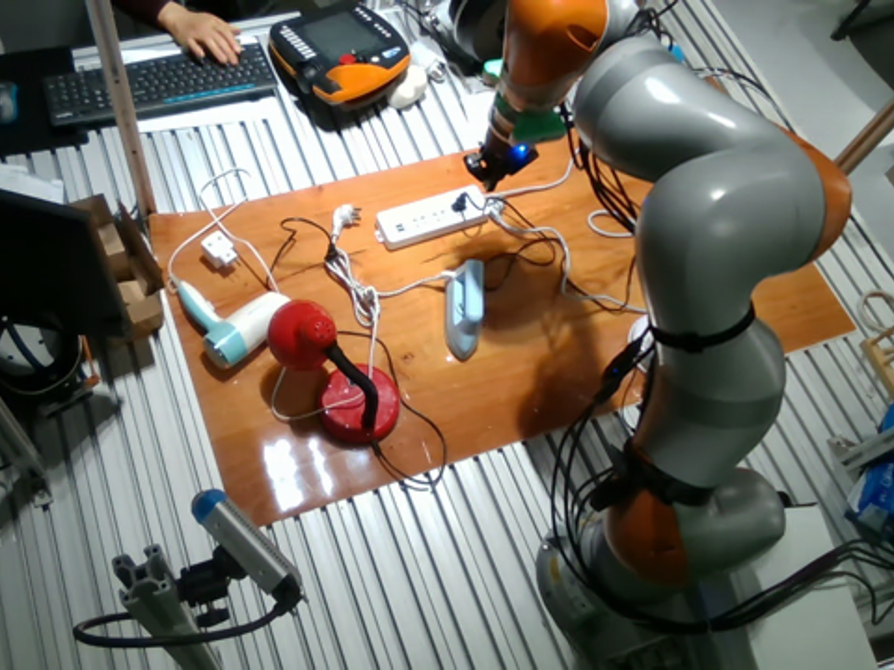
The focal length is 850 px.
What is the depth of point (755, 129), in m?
0.867
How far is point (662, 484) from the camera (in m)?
0.932
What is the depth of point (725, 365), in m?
0.857
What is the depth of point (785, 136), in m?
0.855
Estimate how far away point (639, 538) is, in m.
0.954
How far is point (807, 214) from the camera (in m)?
0.792
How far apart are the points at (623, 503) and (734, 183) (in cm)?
38.3
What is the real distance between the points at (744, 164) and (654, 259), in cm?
12.1
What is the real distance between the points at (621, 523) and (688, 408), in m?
0.162
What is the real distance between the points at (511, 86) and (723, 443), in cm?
55.8
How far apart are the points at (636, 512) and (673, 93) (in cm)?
46.1
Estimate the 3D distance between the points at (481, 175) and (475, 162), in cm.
3.5
